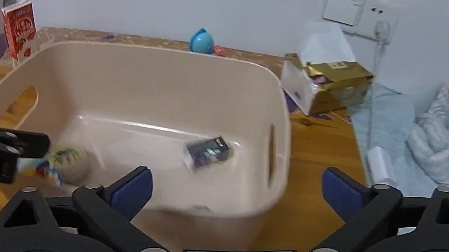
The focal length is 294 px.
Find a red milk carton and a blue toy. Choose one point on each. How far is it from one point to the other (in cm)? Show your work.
Red milk carton: pixel (19, 30), depth ≈ 40.9 cm
Blue toy: pixel (203, 42), depth ≈ 50.4 cm
Difference across the image ≈ 33.9 cm
Depth difference = 50.4 - 40.9 = 9.5 cm
Distance = √(difference across the image² + depth difference²) = √(33.9² + 9.5²) = 35.2 cm
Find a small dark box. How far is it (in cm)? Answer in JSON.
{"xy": [208, 152], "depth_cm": 34.0}
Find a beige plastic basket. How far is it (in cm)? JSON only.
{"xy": [150, 59], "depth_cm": 33.2}
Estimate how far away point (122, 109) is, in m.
0.37
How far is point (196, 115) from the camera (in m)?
0.37
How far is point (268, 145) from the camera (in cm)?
30.2
